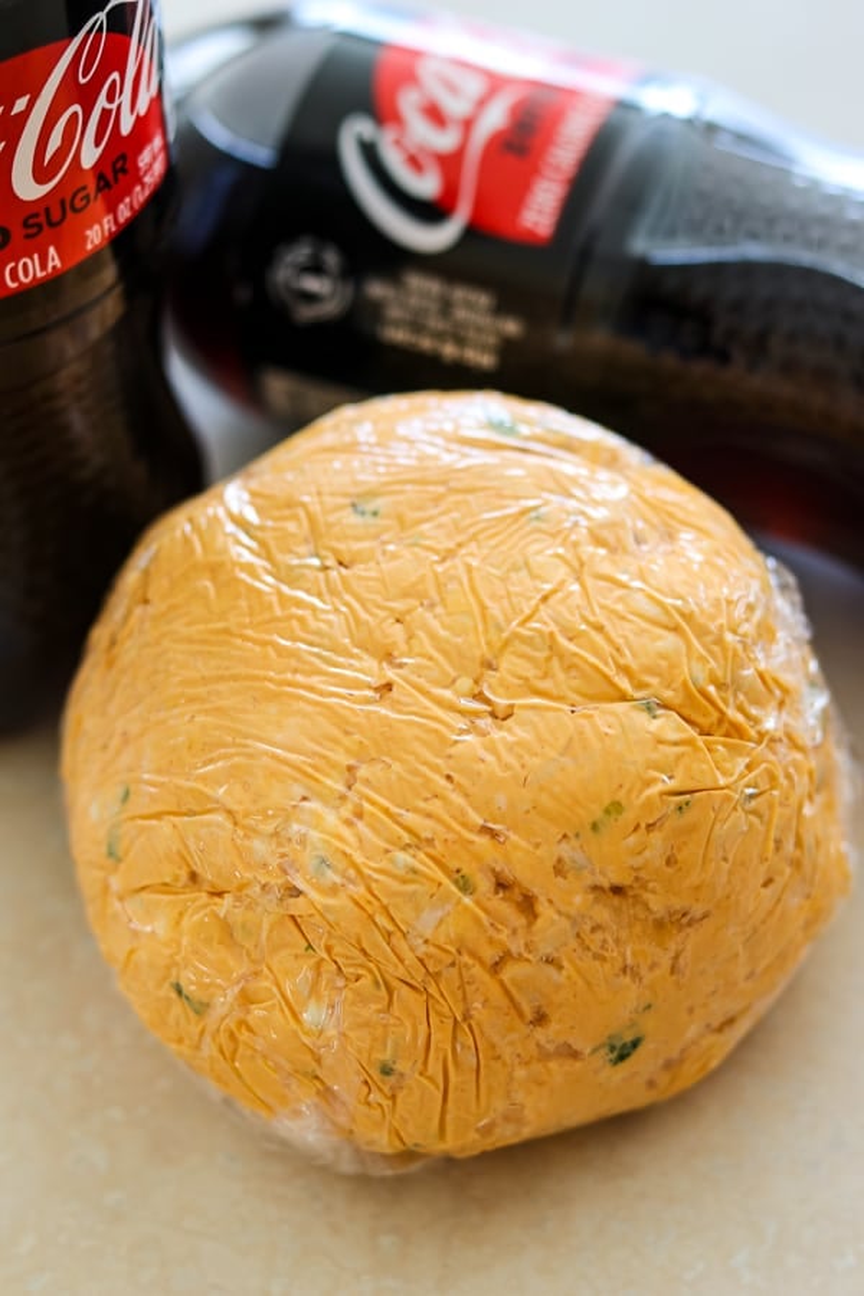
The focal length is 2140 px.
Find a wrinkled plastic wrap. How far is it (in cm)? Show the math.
Location: (450, 778)
Endpoints: (69, 818), (835, 743)
Size in pixels = √((835 - 69)² + (818 - 743)²) = 770 px
Actual size ≈ 12.0 cm
Distance from the camera = focal length · actual size / size in pixels = 2140 · 12.0 / 770 = 33.4 cm
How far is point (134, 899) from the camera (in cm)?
34.0
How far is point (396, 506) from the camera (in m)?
0.346
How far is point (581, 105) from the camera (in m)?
0.411
